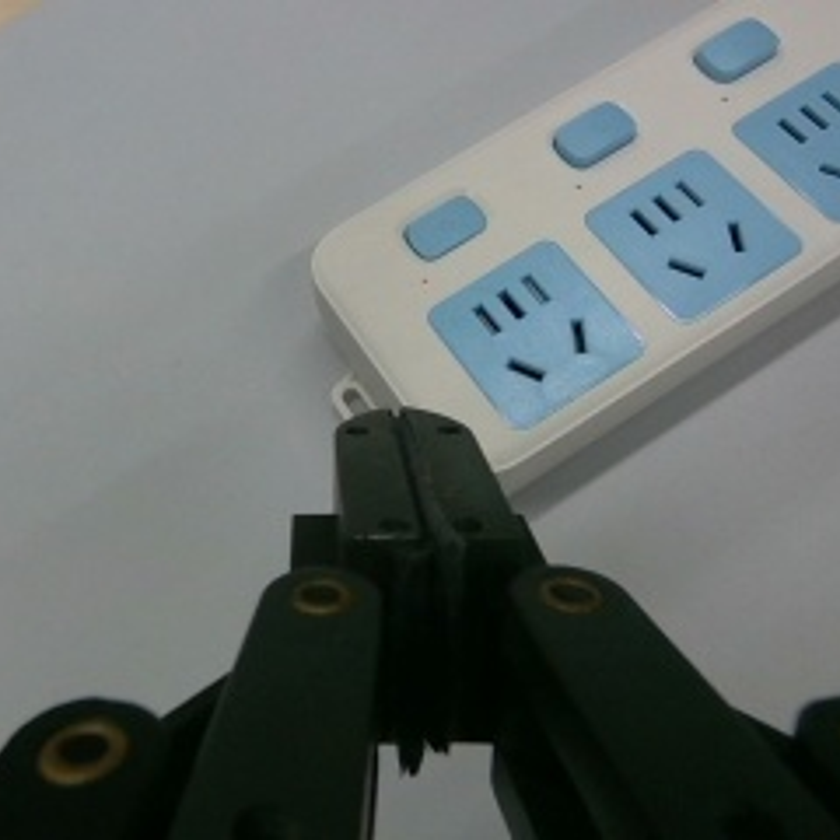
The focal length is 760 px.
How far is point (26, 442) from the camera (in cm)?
20.3
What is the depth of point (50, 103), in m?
0.246
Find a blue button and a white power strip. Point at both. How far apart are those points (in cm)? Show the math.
Blue button: pixel (596, 131), depth ≈ 17.7 cm
White power strip: pixel (589, 253), depth ≈ 16.8 cm
Gap in the image plane ≈ 3.1 cm
Depth gap = 17.7 - 16.8 = 0.9 cm
Distance = √(gap in the image plane² + depth gap²) = √(3.1² + 0.9²) = 3.2 cm
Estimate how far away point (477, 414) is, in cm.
15.8
